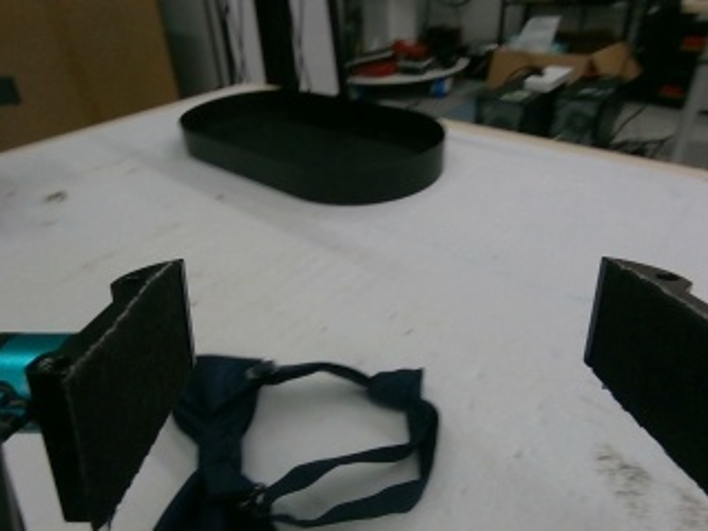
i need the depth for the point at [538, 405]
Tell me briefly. About 20 cm from the camera.
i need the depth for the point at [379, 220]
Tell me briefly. About 35 cm from the camera.
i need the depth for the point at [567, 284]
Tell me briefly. About 27 cm from the camera.
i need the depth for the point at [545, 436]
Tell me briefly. About 19 cm from the camera.
